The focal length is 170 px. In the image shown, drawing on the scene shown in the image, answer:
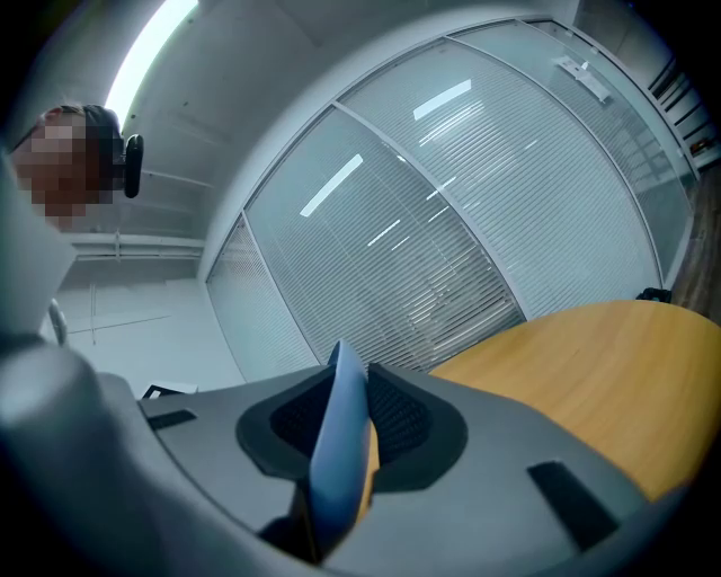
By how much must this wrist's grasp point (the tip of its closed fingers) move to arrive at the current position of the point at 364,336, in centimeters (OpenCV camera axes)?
(3.4, 23.2, 76.8)

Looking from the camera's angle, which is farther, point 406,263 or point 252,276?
point 252,276

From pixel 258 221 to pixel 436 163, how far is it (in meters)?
1.231

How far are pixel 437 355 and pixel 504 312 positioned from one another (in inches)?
14.31

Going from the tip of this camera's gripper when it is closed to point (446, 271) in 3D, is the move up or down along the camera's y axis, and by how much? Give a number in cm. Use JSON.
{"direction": "up", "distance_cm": 10.4}

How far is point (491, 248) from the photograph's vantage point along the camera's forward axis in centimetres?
60.3

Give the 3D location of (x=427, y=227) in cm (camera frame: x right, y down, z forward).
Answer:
(31.0, -25.3, 72.2)

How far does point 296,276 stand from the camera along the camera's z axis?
40.27 inches

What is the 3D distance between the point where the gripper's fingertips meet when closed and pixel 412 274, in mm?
710

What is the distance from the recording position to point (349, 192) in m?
0.852

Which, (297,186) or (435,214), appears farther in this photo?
(297,186)

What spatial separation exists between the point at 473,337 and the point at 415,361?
0.990 feet

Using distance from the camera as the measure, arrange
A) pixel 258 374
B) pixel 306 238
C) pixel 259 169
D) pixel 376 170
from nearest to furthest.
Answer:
1. pixel 376 170
2. pixel 306 238
3. pixel 259 169
4. pixel 258 374

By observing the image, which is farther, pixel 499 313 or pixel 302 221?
pixel 302 221

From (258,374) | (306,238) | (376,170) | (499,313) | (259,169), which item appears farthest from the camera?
(258,374)

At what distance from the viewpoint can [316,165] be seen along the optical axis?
92.0cm

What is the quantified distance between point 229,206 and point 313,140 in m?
1.018

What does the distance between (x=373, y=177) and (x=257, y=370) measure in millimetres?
1713

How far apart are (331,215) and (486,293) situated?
0.862m

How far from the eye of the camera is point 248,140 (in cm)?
117.1

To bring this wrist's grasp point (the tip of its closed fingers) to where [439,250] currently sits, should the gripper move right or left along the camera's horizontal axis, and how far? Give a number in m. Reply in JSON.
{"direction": "right", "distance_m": 0.367}

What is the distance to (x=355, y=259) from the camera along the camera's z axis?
2.847 feet

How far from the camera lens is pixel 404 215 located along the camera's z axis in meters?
0.757

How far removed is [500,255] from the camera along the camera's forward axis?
23.47 inches

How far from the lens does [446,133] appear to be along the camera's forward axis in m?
0.621

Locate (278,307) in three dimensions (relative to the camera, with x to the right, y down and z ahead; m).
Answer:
(-0.551, 0.168, 1.092)

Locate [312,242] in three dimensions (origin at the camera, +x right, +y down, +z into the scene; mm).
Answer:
(-273, -233, 961)
